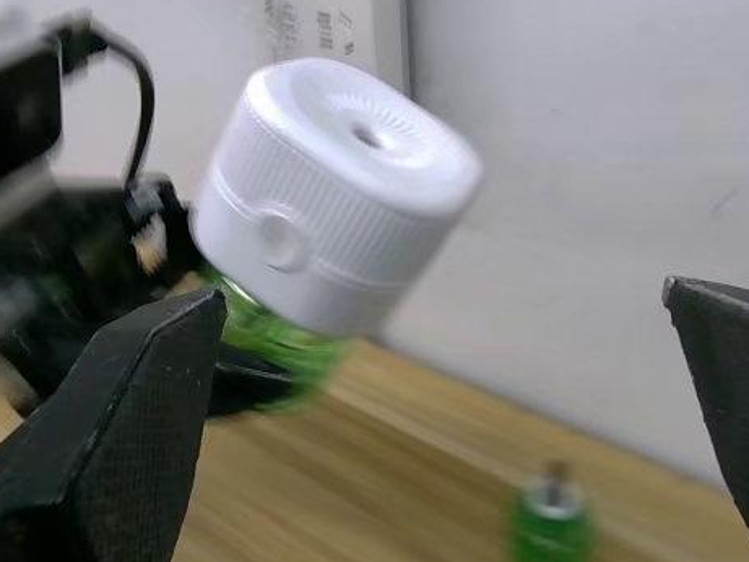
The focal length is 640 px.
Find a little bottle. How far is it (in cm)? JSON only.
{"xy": [551, 531], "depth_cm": 30.5}
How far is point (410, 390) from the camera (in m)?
0.42
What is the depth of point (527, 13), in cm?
27.6
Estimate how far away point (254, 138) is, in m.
0.12
